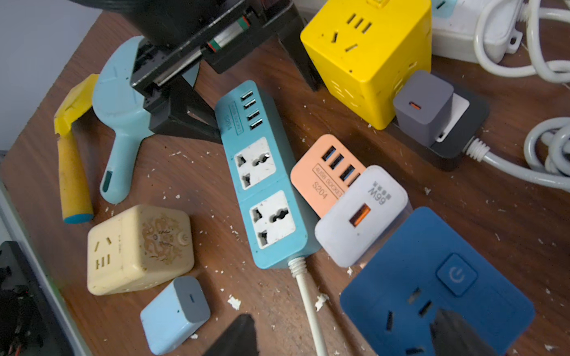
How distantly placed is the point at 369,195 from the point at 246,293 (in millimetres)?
157

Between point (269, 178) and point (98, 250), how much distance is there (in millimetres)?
163

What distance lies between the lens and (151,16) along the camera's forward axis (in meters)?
0.19

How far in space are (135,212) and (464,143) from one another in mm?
272

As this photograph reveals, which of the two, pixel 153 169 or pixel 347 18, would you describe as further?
pixel 153 169

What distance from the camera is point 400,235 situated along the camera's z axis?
0.12 metres

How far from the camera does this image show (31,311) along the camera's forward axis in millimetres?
368

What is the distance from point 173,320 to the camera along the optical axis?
25.5 centimetres

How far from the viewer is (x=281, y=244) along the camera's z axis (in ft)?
0.68

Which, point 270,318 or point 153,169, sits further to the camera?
point 153,169

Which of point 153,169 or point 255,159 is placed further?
point 153,169

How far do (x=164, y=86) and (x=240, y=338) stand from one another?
19.8 centimetres

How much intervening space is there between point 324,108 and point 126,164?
251 mm

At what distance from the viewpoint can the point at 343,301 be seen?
0.12 meters

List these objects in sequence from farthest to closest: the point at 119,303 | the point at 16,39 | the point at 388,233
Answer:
the point at 16,39, the point at 119,303, the point at 388,233

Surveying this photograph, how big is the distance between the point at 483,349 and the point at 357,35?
0.16 meters

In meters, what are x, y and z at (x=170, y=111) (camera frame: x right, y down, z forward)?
(-0.085, -0.048, 0.229)

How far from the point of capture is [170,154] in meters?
0.35

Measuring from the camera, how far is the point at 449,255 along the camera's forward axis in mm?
111

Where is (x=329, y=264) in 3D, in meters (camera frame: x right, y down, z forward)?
(0.039, 0.068, 0.227)

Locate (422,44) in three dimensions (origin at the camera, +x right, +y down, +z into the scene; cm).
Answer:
(9.1, -8.2, 16.6)

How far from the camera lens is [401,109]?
0.17m

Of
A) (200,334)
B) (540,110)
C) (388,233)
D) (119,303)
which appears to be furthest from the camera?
(119,303)
